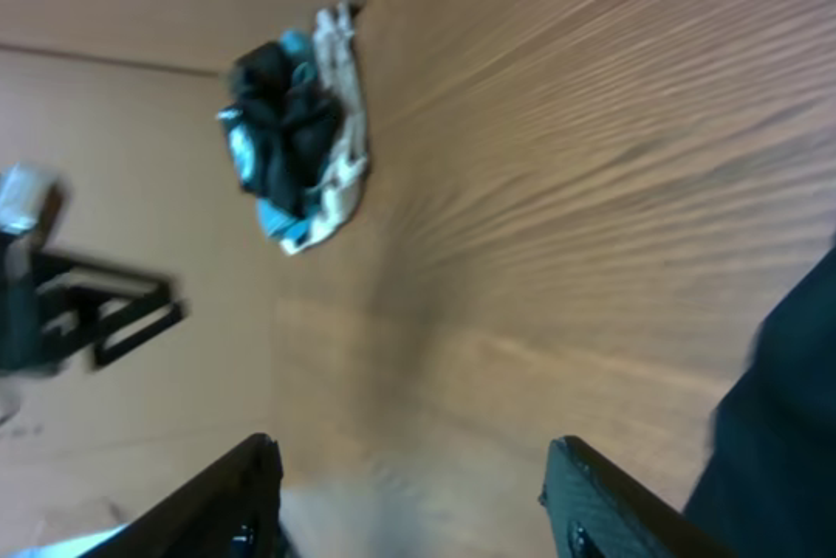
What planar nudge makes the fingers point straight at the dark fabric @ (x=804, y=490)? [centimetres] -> 15.9 centimetres to the right, then 9.2 centimetres down.
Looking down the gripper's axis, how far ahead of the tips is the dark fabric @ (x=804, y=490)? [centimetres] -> Approx. 7.8 centimetres.
